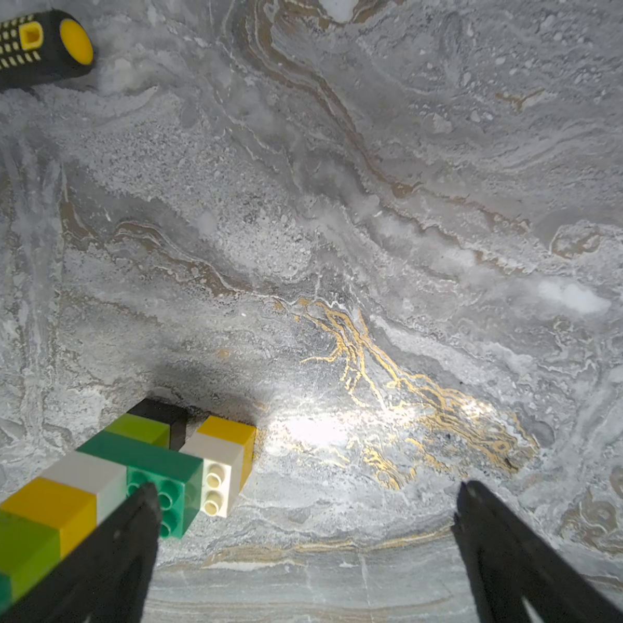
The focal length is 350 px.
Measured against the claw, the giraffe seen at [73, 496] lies left.
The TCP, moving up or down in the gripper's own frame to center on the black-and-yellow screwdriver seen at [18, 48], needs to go 118 millimeters up.
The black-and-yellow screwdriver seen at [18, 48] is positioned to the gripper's left.
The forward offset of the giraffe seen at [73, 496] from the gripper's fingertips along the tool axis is 40 millimeters.
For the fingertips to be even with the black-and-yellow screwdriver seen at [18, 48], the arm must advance 152 millimeters.
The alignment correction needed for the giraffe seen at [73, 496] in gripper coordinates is 108 millimeters left and 53 millimeters down.
